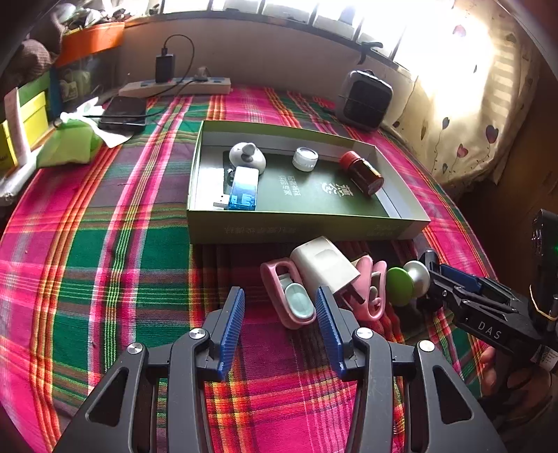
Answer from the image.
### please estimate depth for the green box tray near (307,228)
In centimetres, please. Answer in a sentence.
From the lens, the green box tray near (307,228) is about 15.9 cm away.

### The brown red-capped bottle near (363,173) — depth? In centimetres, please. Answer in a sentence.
In camera coordinates, the brown red-capped bottle near (363,173) has a depth of 23.1 cm.

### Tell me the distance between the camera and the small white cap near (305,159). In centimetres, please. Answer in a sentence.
The small white cap near (305,159) is at a depth of 22.9 cm.

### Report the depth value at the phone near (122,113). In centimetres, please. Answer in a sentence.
The phone near (122,113) appears at a camera distance of 21.7 cm.

